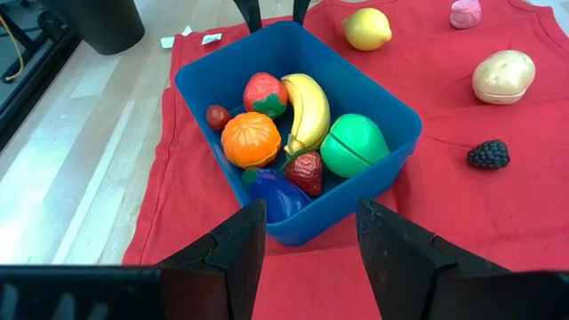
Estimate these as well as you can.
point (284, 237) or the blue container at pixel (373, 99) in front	point (284, 237)
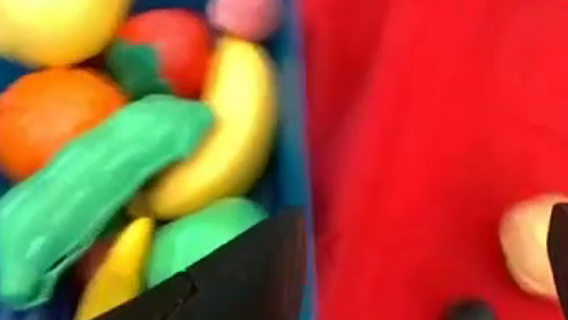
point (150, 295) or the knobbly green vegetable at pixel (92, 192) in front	point (150, 295)
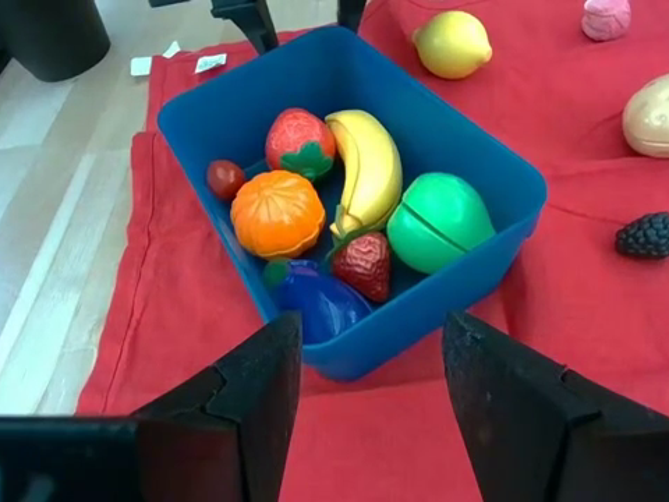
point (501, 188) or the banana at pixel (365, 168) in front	point (501, 188)
